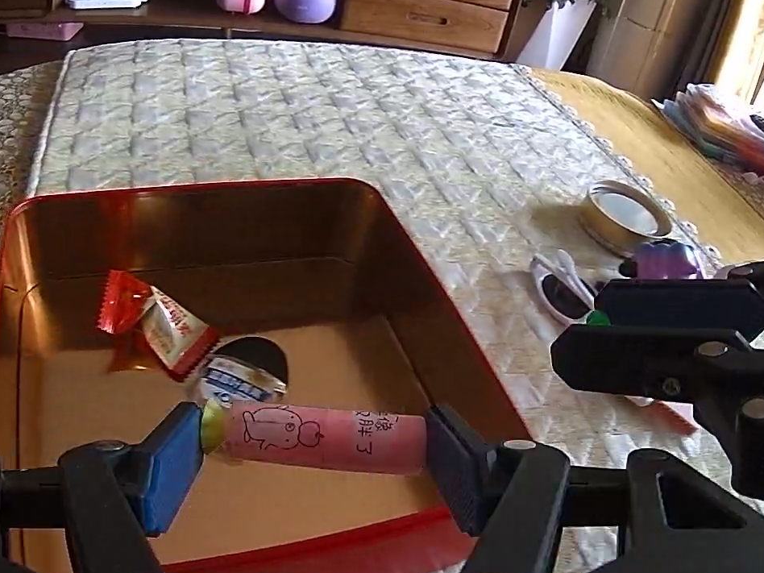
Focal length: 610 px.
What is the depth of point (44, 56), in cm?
162.2
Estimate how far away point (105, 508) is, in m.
0.08
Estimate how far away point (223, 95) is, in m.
0.49
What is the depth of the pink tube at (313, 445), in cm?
15.8
